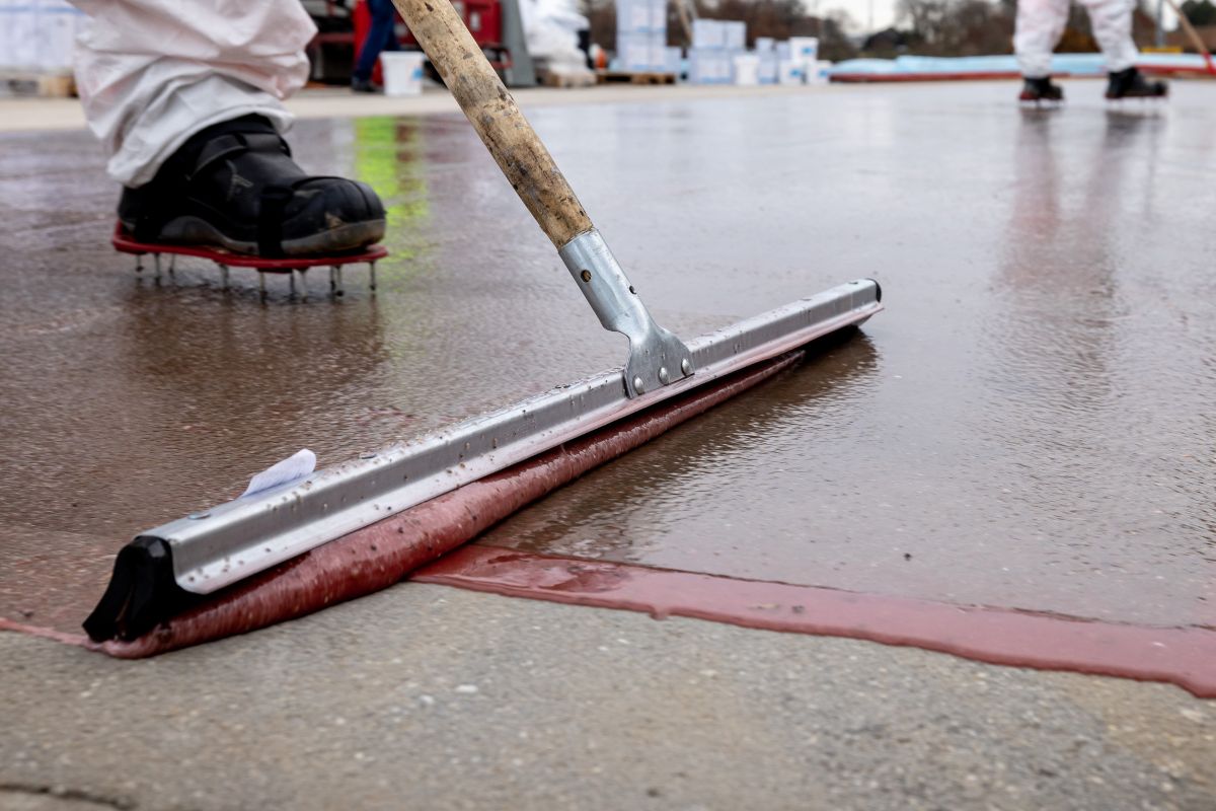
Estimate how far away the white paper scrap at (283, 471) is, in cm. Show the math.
Endpoints: (239, 498), (316, 456)
Physical size ~ 8.5 cm
Size in the image = sqrt((316 - 239)**2 + (498 - 456)**2) = 88 px
Focal length ~ 1420 px
Depth = focal length * physical size / size in the image = 1420 * 8.5 / 88 = 137.2 cm
